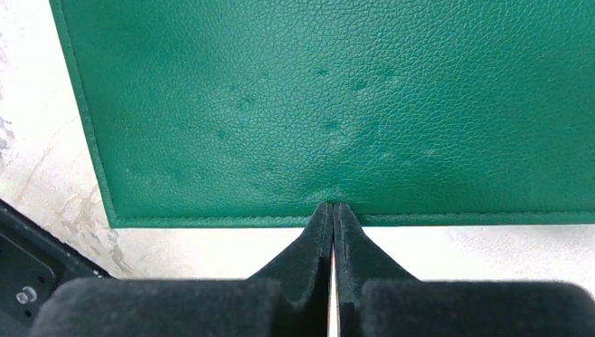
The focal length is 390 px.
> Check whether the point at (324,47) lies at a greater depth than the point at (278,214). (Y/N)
N
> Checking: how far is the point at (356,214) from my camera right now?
14.6 centimeters
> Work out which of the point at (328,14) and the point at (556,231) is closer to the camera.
the point at (328,14)
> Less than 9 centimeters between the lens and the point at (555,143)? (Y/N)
N
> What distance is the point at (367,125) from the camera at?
13.6 centimeters
